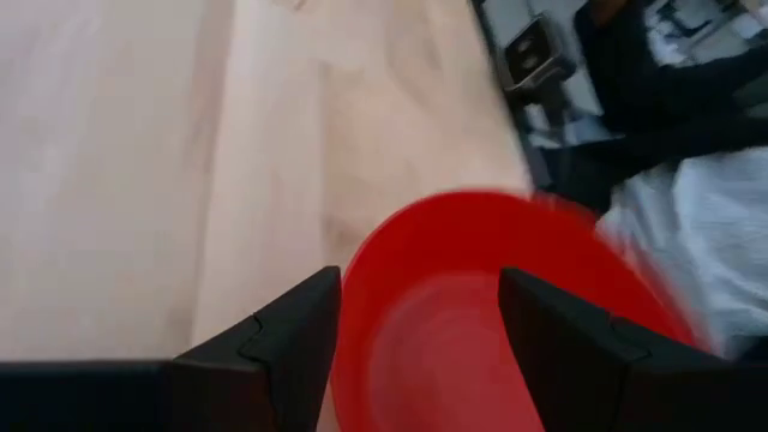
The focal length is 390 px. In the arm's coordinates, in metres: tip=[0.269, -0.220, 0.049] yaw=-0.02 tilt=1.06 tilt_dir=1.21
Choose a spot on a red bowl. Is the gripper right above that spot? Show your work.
Red bowl: pixel (427, 378)
Where the gripper would land: (350, 335)
Offset right in the picture: about 0.038 m
Offset up in the picture: about -0.009 m
Picture right, in the arm's axes = (cos(yaw), sin(yaw)) = (cos(-0.02), sin(-0.02)) = (1.000, -0.020)
Picture up, in the arm's axes = (-sin(yaw), cos(yaw)) = (0.020, 1.000)
Move = offset right * picture right + offset up * picture up = 0.038 * (1.000, -0.020) + (-0.009) * (0.020, 1.000) = (0.038, -0.010) m
Target = tip + move = (0.269, -0.220) + (0.038, -0.010) = (0.307, -0.230) m
Distance to move = sqrt(0.038^2 + (-0.010)^2) = 0.039 m
Lined up (within 0.02 m)? 0.039 >= 0.02, so no
